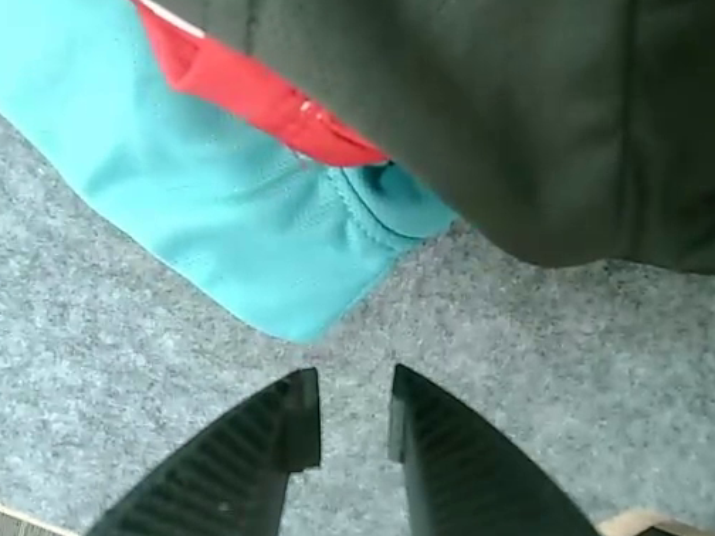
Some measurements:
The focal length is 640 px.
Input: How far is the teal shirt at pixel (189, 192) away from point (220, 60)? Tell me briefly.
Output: Roughly 55 mm in a straight line.
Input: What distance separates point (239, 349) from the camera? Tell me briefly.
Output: Maybe 200 mm.
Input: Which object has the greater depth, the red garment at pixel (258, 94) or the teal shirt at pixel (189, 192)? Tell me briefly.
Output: That would be the teal shirt.
